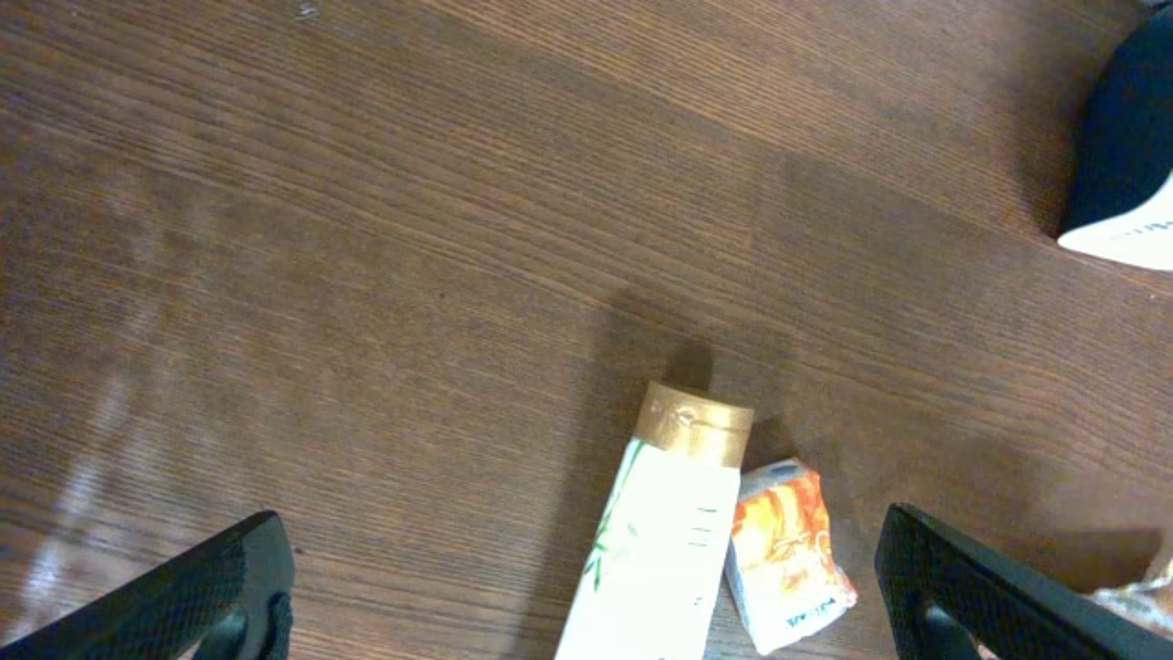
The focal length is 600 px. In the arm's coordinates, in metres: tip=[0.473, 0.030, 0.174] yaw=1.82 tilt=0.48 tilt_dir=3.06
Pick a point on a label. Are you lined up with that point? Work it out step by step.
Label: at (646, 598)
Going straight down, the gripper lands at: (522, 401)
Gap right in the image ≈ 0.049 m
Gap up in the image ≈ -0.076 m
Image right, in the arm's axes = (cos(yaw), sin(yaw)) = (cos(1.82), sin(1.82)) = (-0.247, 0.969)
Image up, in the arm's axes = (-sin(yaw), cos(yaw)) = (-0.969, -0.247)
Move = gap right × image right + gap up × image up = 0.049 × (-0.247, 0.969) + (-0.076) × (-0.969, -0.247) = (0.062, 0.066) m
Target = tip + move = (0.473, 0.030) + (0.062, 0.066) = (0.535, 0.096) m
Distance to move = √(0.062² + 0.066²) = 0.091 m
Lined up (within 0.02 m)? 0.091 ≥ 0.02, so no
